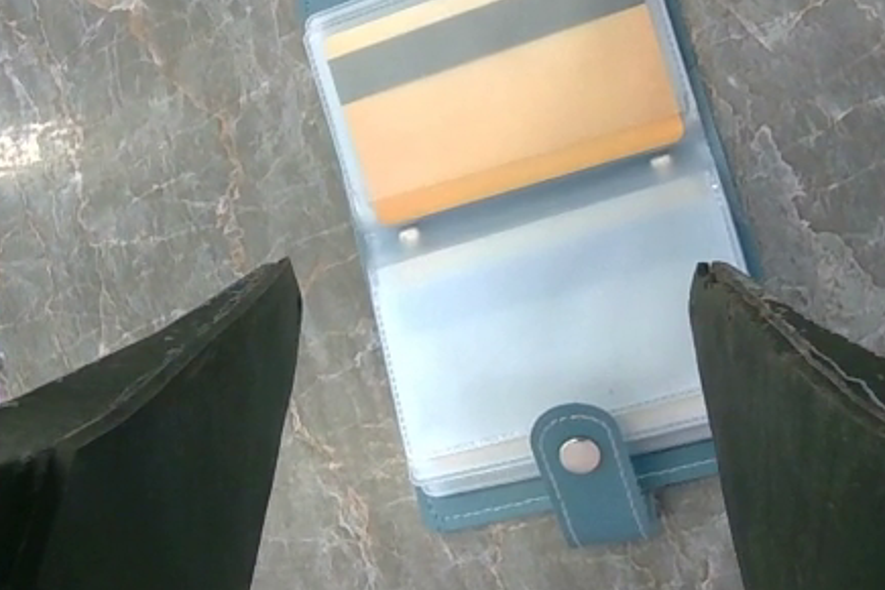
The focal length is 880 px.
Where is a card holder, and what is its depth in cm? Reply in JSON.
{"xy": [540, 194], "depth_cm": 22.8}
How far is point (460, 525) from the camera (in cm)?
23.2
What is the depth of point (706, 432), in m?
0.216
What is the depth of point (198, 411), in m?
0.099
